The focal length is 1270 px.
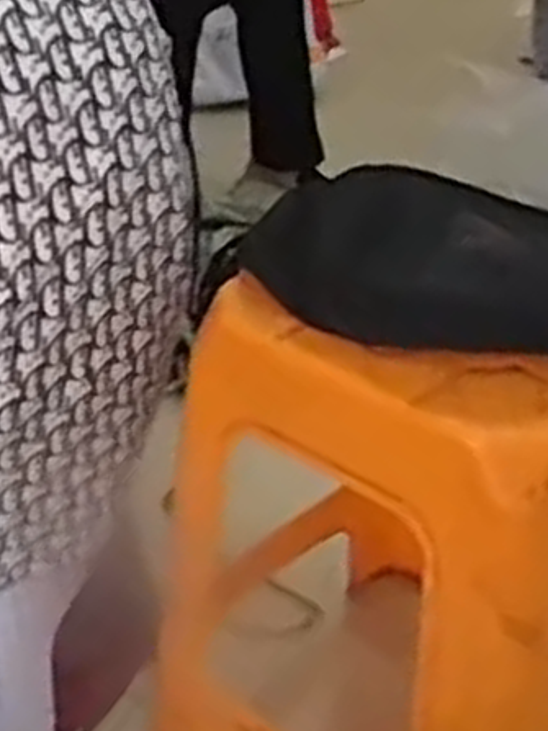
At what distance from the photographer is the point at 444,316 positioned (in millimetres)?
838

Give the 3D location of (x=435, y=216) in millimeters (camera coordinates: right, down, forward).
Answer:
(106, -98, 840)

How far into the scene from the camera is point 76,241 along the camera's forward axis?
0.83 meters

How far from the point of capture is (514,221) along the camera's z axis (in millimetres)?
841

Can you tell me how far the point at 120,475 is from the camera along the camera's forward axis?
3.394 ft

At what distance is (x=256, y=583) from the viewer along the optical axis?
1330mm

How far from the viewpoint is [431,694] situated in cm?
82.0

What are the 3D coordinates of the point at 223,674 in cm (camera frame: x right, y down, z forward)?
(-5.3, 31.5, 132.0)

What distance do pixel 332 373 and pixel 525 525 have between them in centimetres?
15.0

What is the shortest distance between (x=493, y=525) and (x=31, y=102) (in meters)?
0.39

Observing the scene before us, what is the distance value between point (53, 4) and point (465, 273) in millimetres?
319

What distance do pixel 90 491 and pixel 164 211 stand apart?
241 millimetres

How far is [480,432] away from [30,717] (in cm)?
51.8

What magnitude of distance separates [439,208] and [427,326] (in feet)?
0.26

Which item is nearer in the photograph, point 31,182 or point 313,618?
point 31,182

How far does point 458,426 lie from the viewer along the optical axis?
2.538 ft

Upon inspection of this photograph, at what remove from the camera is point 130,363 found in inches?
37.56

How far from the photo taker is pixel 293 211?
828 millimetres

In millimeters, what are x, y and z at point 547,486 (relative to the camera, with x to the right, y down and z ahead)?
(162, 71, 773)

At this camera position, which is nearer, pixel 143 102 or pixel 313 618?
pixel 143 102
